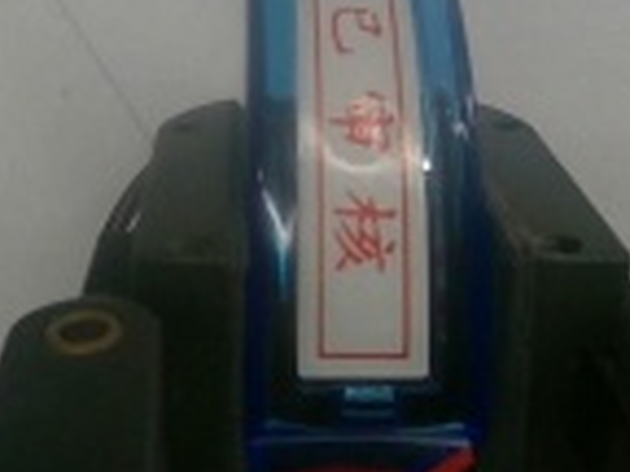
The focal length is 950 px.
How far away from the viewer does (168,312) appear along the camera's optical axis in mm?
78

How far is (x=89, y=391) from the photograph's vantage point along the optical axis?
6.5 centimetres

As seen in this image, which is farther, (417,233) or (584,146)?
(584,146)

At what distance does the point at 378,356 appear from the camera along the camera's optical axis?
89 millimetres

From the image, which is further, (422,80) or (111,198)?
(111,198)

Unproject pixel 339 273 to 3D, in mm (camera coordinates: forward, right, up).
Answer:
(89, 2, -3)

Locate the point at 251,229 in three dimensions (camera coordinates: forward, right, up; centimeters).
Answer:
(9.0, -0.6, 0.1)

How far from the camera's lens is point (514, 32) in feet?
0.55

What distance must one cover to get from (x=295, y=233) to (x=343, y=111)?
13mm

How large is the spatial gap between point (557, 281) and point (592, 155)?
89 millimetres

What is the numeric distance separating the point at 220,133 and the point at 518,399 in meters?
0.04

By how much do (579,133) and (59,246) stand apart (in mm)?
88

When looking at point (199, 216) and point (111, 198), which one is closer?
point (199, 216)

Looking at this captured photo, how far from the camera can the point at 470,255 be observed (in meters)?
0.09

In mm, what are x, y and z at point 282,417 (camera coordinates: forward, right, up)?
(89, -3, -16)

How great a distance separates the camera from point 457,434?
0.09 meters

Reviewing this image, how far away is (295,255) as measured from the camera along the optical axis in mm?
89

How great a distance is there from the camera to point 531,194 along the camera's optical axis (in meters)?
0.09

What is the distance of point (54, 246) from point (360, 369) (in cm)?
7.7

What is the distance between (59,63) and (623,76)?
0.321ft

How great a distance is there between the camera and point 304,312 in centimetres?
8.9
